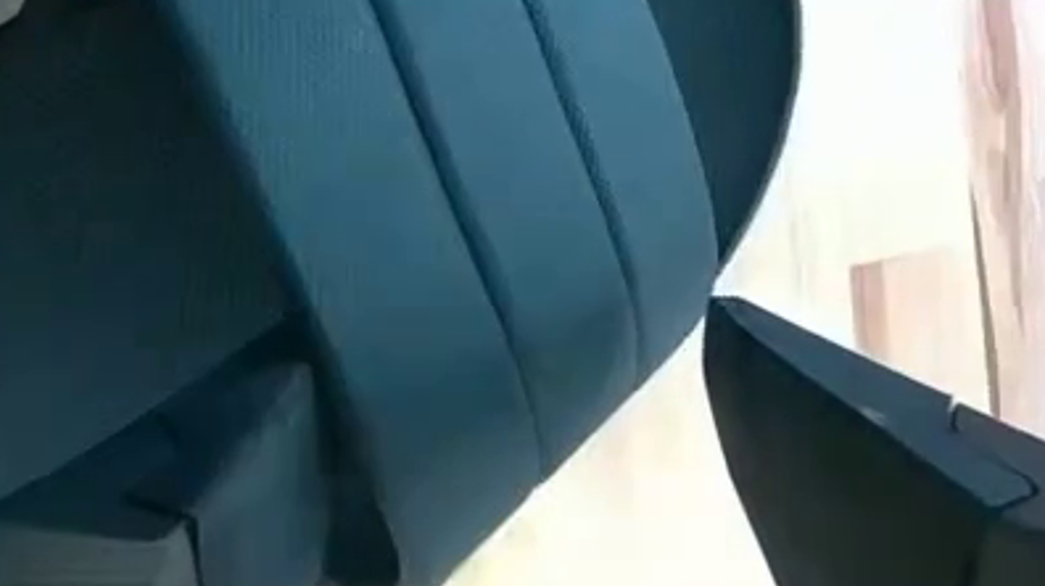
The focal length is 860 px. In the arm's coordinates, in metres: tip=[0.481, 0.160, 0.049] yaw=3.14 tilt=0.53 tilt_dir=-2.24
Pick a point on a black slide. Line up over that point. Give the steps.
Black slide: pixel (420, 191)
Where the gripper would land: (552, 336)
Error right in the picture ≈ -0.021 m
Error up in the picture ≈ 0.018 m
Picture right, in the arm's axes = (cos(yaw), sin(yaw)) = (cos(3.14), sin(3.14)) = (-1.000, 0.002)
Picture up, in the arm's axes = (-sin(yaw), cos(yaw)) = (-0.002, -1.000)
Move = error right × picture right + error up × picture up = -0.021 × (-1.000, 0.002) + 0.018 × (-0.002, -1.000) = (0.021, -0.018) m
Goal = tip + move = (0.481, 0.160) + (0.021, -0.018) = (0.502, 0.142) m
Distance to move = √(0.021² + (-0.018)²) = 0.028 m
Already lined up (within 0.02 m)? 0.028 ≥ 0.02, so no
